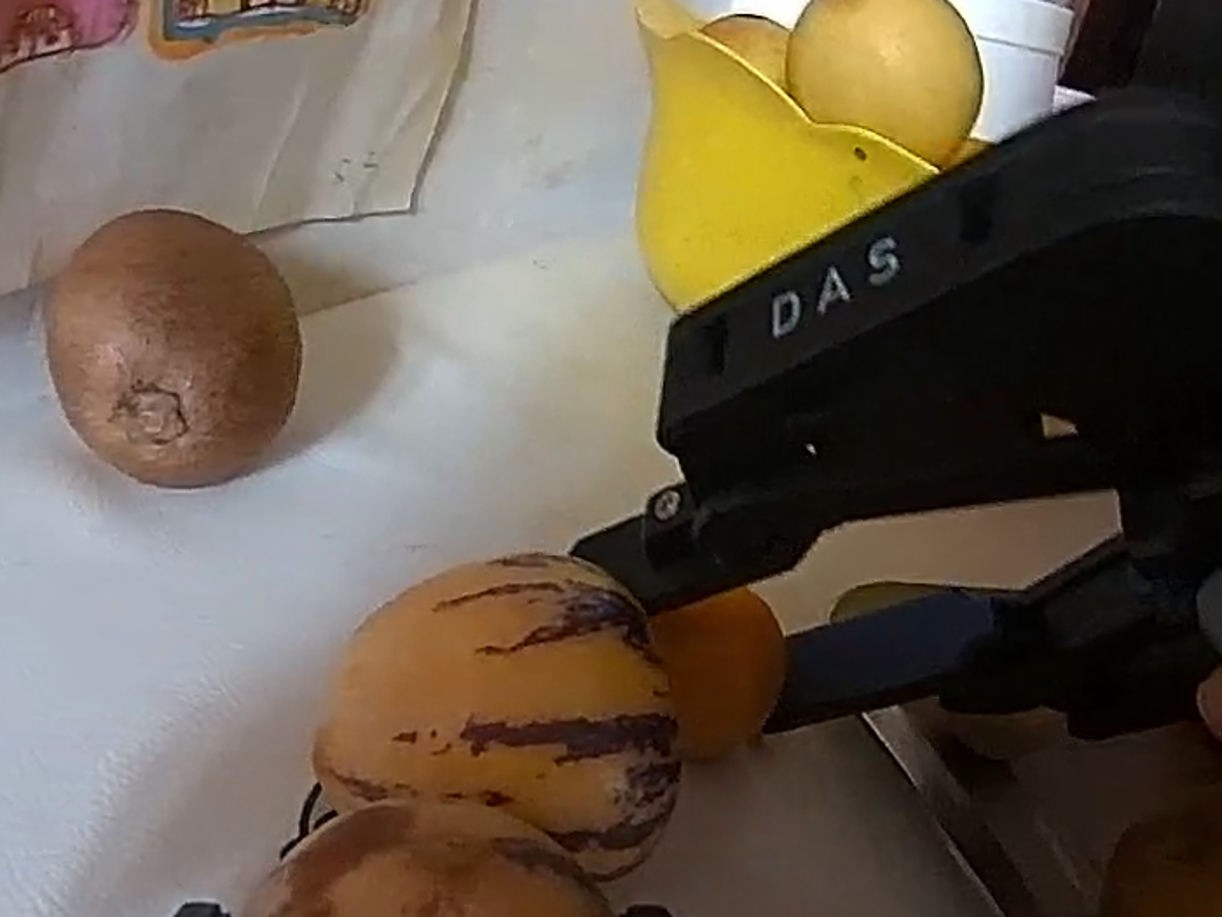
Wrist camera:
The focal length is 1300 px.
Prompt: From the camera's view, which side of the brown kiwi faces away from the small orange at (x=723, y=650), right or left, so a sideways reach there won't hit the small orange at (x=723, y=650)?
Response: Left.

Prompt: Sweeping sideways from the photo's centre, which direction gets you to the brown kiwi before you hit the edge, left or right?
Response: Left.

